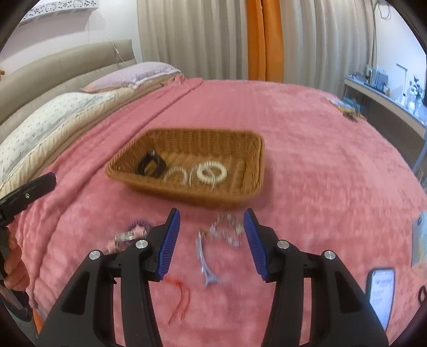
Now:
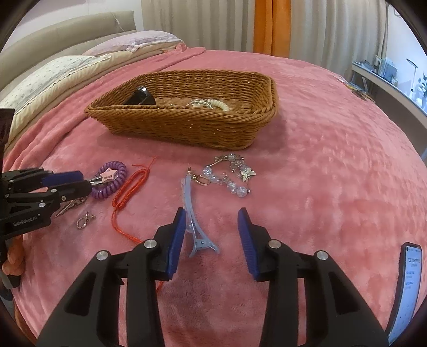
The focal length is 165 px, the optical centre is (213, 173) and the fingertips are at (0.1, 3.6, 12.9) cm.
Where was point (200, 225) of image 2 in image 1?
[208, 267]
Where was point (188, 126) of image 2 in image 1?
[196, 197]
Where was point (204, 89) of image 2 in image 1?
[205, 146]
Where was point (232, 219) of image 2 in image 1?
[230, 263]
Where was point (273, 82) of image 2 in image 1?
[262, 141]
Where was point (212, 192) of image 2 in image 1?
[216, 244]
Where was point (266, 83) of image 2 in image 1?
[257, 144]
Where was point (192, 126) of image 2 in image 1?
[199, 197]
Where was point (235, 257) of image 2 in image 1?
[232, 288]
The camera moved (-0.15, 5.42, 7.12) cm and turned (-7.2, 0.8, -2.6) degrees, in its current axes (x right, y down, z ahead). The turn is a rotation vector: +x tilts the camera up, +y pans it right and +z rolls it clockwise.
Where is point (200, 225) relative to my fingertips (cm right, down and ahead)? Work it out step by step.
In image 1: (208, 267)
Lens distortion: too large to triangulate
Estimated depth: about 13.1 cm
Right of the camera: about -1.1 cm
Down from the camera: about 4.3 cm
Offset = (right, down, depth) - fingertips = (-1.1, 4.3, 13.1) - (0.1, 3.6, 12.9) = (-1.2, 0.7, 0.2) cm
Between the fingers? yes
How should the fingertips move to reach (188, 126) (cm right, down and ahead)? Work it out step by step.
In image 1: (196, 197)
Lens distortion: small
With the camera's turn undone = (196, 197) rotated by (7.2, -0.8, 2.6) degrees = (193, 175)
Parallax in y = 175 - 126 = 49 px
Pixels from centre = 175 - 173 = 2 px
Depth = (focal length * move down - pixels from centre * move ahead) / parallax = (165 * 5.42 - 2 * 7.12) / 49 = (894.3 - 14.24) / 49 = 880.06 / 49 = 18.0 cm
Right of the camera: about -2.7 cm
Down from the camera: about -5.3 cm
Offset = (right, down, depth) - fingertips = (-2.7, -5.3, 18.0) - (0.1, 3.6, 12.9) = (-2.8, -8.9, 5.1) cm
Between the fingers? no
